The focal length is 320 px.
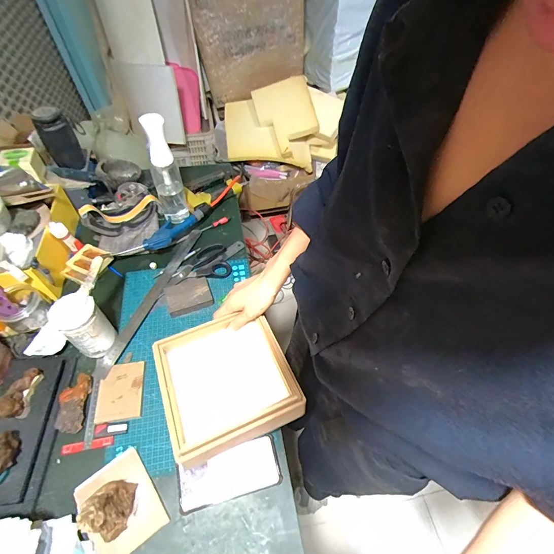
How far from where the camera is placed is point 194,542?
1.607 ft

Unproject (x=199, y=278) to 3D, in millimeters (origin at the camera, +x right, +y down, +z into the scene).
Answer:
(-189, 3, 772)

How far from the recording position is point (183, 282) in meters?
0.76

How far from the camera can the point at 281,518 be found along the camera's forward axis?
510mm

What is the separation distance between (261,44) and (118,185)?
42.17 inches

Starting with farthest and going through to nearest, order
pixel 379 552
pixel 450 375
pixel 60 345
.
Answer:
pixel 379 552 > pixel 60 345 > pixel 450 375

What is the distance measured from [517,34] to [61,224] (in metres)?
0.85

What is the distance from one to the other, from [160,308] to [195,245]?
0.654 feet

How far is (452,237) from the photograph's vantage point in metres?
0.18

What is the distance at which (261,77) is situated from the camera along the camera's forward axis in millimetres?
1586

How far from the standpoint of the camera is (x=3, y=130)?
0.92 m

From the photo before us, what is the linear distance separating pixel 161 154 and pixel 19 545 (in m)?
0.72

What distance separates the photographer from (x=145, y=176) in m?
0.96

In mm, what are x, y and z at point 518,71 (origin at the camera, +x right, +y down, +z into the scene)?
(117, -99, 154)

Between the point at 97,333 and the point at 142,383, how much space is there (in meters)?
0.13

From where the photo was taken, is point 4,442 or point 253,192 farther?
point 253,192

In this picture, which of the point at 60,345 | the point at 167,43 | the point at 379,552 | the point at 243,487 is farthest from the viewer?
the point at 167,43

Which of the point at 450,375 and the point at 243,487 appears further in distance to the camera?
the point at 243,487

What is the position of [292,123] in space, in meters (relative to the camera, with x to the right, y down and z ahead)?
(0.079, -0.788, 1.626)

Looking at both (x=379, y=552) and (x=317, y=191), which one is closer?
(x=317, y=191)

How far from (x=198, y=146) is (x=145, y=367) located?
1.34 m

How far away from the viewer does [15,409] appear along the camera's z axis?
0.54 m

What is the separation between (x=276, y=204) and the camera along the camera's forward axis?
174.2 centimetres
